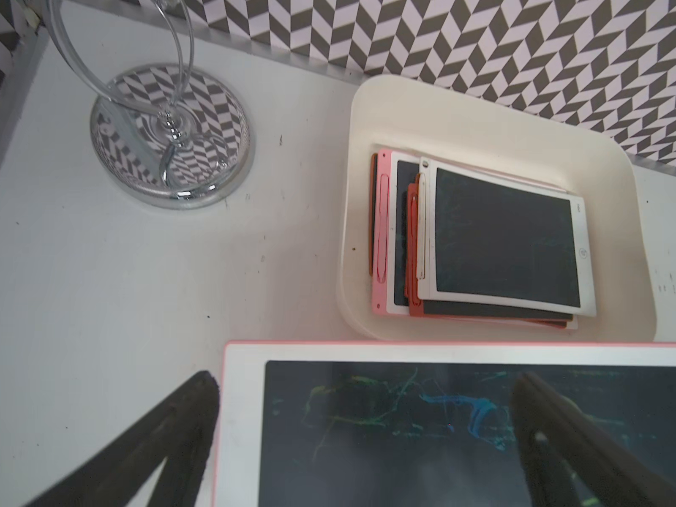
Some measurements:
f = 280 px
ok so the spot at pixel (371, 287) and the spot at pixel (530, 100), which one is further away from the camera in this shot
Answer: The spot at pixel (530, 100)
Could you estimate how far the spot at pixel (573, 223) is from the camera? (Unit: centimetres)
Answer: About 39.5 cm
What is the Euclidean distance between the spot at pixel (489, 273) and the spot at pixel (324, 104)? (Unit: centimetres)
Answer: About 29.6 cm
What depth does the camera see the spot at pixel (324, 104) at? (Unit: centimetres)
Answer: About 39.2 cm
